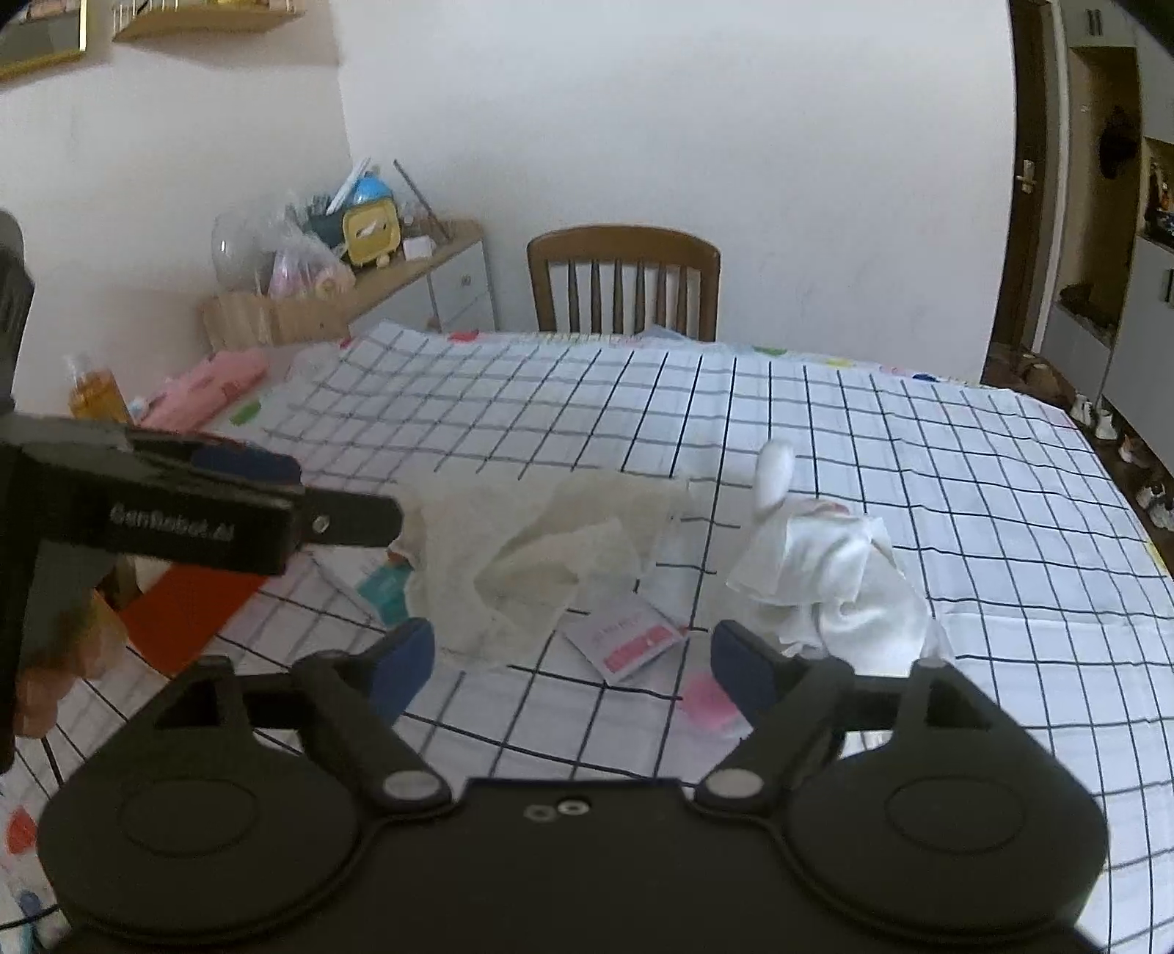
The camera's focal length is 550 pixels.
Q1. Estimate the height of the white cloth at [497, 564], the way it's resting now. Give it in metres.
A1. 0.050

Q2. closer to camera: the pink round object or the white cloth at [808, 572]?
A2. white cloth

